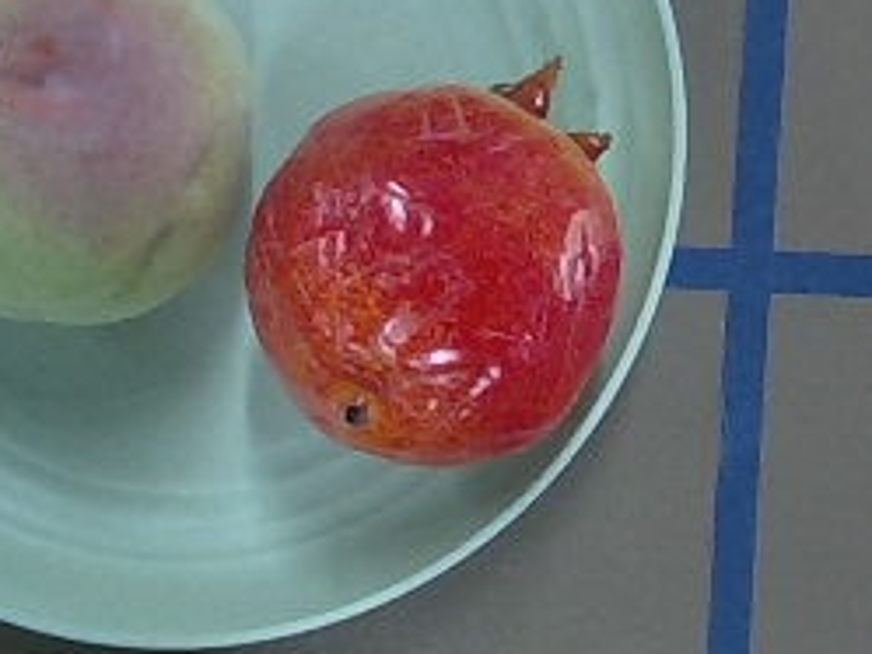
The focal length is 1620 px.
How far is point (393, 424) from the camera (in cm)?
31.3
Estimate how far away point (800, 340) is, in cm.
38.8
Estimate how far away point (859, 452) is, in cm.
38.8
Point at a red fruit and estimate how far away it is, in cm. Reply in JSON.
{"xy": [436, 274], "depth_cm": 30.2}
